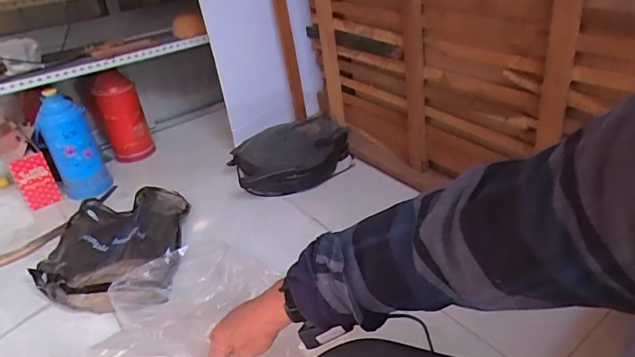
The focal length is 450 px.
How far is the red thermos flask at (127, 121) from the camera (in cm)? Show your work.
Edges: (105, 71), (138, 160)
True size ≈ 34.0 cm
Apparent size = √((138 - 105)² + (160 - 71)²) = 95 px
Distance from the camera = focal length · true size / apparent size = 450 · 34.0 / 95 = 161.1 cm
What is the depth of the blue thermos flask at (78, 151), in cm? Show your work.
Edges: (48, 89), (91, 197)
True size ≈ 37.4 cm
Apparent size = √((91 - 48)² + (197 - 89)²) = 116 px
Distance from the camera = focal length · true size / apparent size = 450 · 37.4 / 116 = 145.1 cm
